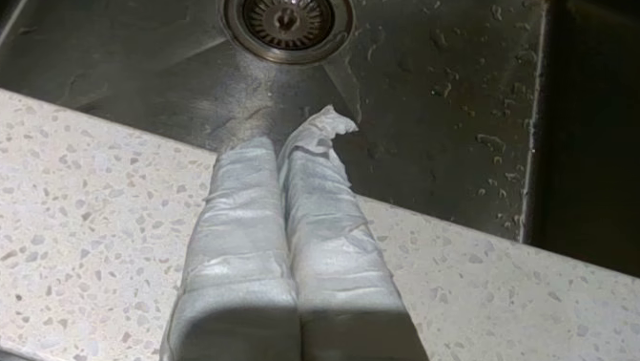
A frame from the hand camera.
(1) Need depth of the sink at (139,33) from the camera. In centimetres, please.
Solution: Roughly 56 centimetres.
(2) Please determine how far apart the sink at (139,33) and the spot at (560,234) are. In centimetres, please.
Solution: Roughly 40 centimetres.
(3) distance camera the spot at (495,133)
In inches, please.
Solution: Roughly 23 inches.
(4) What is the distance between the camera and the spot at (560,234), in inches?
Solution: Roughly 20 inches.
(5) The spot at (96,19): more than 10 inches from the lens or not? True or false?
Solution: True.
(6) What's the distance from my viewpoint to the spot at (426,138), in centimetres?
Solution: Roughly 56 centimetres.
